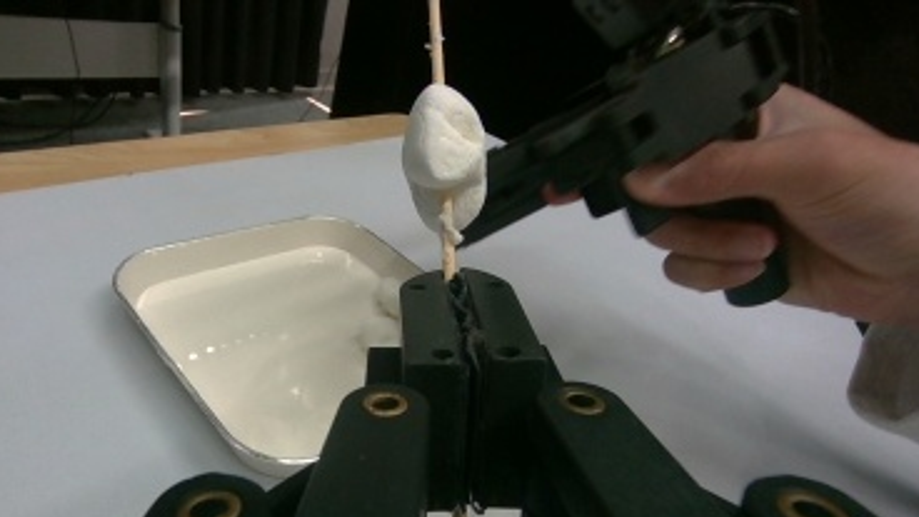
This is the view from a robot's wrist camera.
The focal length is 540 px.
Query: What is the maximum extent of the marshmallow, in inches? Round it.
Result: 1 inch end to end.
Query: What's the depth to the marshmallow, in inches? Round it.
Result: Looks like 4 inches.
Query: I'm wondering whether the marshmallow is less wide than 1.1 inches.
Result: yes
